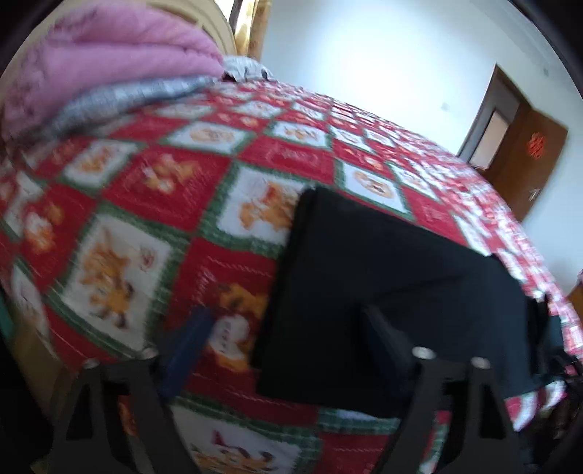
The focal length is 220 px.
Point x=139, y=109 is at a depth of 0.27 m.
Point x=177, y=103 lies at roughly 0.32 m from the camera.
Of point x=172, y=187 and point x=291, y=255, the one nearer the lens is point x=291, y=255.
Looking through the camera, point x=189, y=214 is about 0.14 m away.
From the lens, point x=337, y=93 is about 1.79 m away.
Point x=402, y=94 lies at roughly 1.63 m from the camera.
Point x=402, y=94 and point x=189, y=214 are 2.49 m apart.
